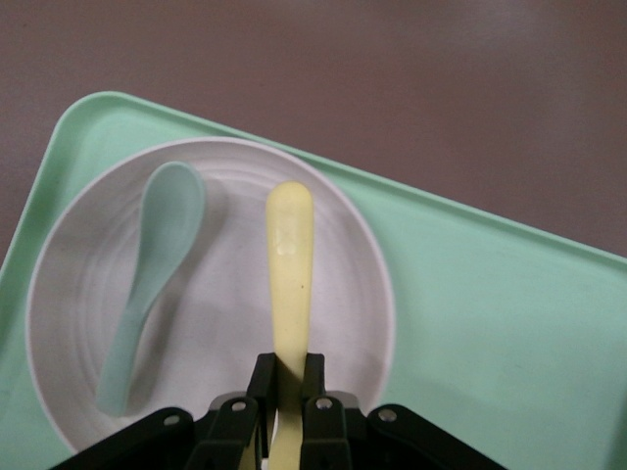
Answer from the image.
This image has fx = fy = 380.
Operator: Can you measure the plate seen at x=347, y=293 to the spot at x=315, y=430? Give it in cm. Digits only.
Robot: 11.5
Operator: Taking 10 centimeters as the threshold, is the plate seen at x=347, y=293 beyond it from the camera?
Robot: yes
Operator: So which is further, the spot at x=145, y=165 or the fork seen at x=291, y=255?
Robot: spot at x=145, y=165
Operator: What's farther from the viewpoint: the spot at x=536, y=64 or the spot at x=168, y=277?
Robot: spot at x=536, y=64
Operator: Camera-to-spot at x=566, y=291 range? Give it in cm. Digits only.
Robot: 21.4
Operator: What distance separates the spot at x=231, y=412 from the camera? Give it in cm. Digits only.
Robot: 11.4
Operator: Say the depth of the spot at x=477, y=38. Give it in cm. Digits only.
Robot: 23.0
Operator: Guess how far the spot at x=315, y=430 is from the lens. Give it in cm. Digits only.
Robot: 10.3
